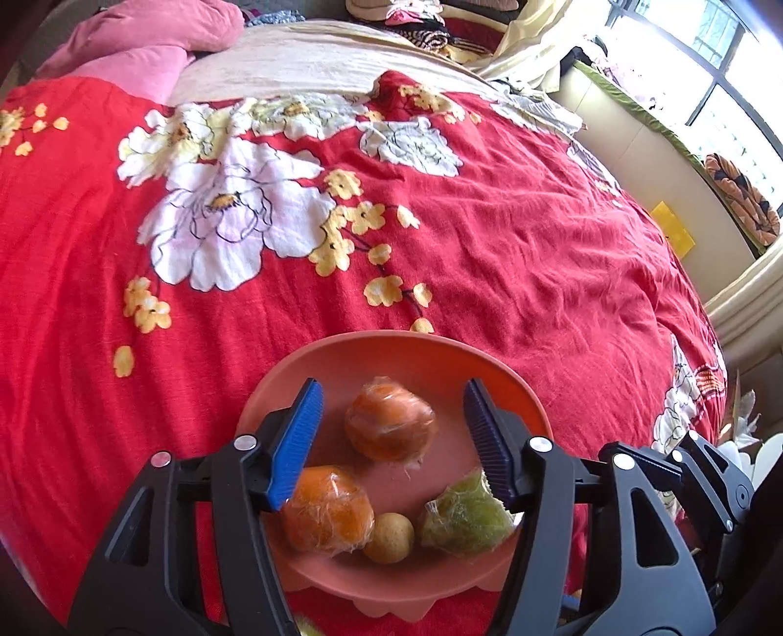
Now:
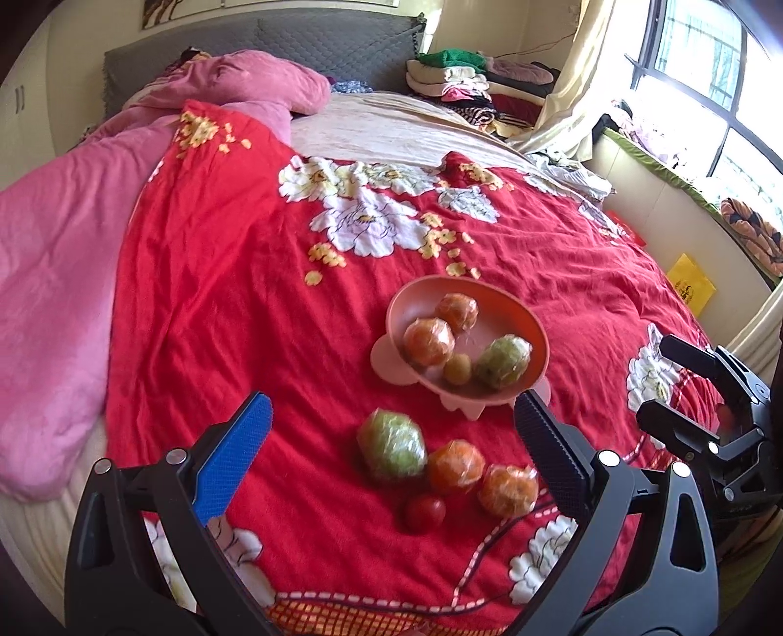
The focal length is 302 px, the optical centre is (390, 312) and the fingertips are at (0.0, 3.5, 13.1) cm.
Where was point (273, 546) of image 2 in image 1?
out of view
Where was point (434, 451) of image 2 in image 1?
out of view
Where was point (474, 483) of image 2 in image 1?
out of view
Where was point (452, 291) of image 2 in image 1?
[375, 371]
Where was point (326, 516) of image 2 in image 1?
out of view
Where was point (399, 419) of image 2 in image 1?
out of view
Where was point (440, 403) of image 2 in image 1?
[355, 610]
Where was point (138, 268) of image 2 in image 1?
out of view
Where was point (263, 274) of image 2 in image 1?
[70, 357]
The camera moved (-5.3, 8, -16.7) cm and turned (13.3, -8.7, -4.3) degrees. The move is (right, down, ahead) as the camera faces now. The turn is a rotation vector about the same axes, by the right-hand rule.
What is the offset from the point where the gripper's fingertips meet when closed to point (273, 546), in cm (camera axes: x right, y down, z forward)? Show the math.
Same point in image 1: out of view, so can't triangulate
Depth ~ 13.4 cm
Right of the camera ~ -7.3 cm
Down from the camera ~ 14.5 cm
From the fingertips = (right, down, depth) - fingertips = (-7.3, 14.5, 13.4) - (0.0, 3.5, 13.1) = (-7.3, 11.0, 0.3) cm
Between the fingers? no
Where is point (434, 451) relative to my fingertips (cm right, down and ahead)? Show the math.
Same point in image 1: out of view, so can't triangulate
Depth ~ 19.7 cm
Right of the camera ~ 3.1 cm
Down from the camera ~ 9.9 cm
From the fingertips = (right, down, depth) - fingertips = (3.1, 9.9, 19.7) - (0.0, 3.5, 13.1) = (3.1, 6.4, 6.6) cm
Between the fingers? no
